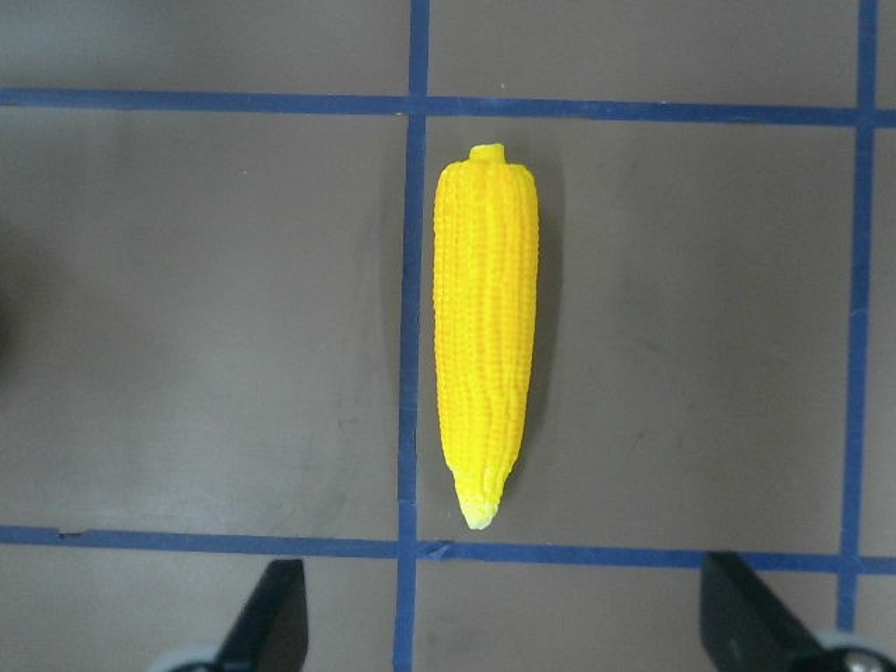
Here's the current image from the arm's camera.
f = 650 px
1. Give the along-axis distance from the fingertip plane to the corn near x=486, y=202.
about 0.152 m
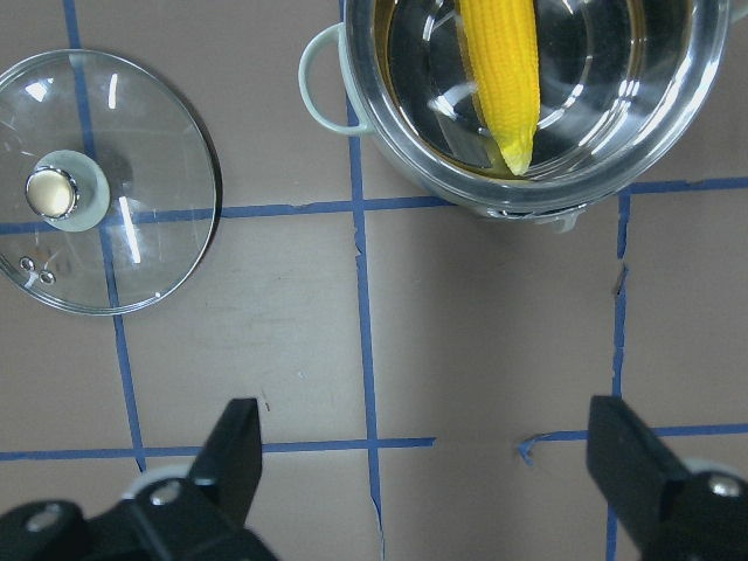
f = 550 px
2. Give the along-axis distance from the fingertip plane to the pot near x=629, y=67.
about 0.289 m
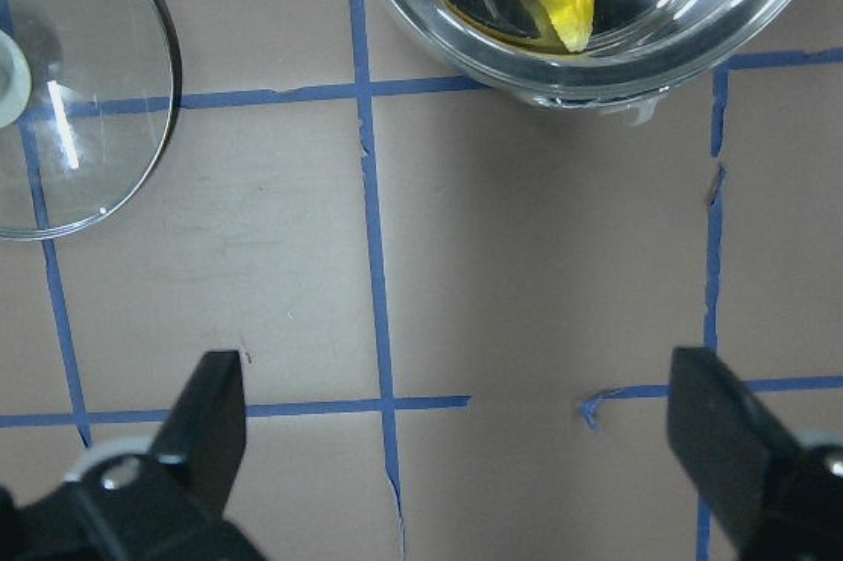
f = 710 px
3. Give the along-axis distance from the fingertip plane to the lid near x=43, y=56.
about 0.342 m
